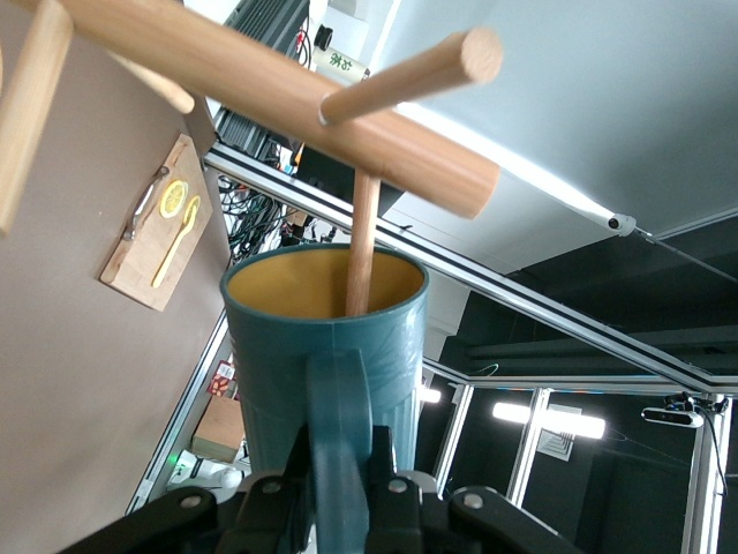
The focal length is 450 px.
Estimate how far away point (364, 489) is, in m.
0.13
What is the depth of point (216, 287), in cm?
153.3
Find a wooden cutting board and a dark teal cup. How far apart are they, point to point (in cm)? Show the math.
Wooden cutting board: at (132, 268), depth: about 63.9 cm
Dark teal cup: at (326, 369), depth: about 13.5 cm
Gap in the image plane: about 33.5 cm
Depth gap = 63.9 - 13.5 = 50.4 cm
Total distance = sqrt(gap in the image plane^2 + depth gap^2) = sqrt(33.5^2 + 50.4^2) = 60.5 cm
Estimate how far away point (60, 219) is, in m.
0.45
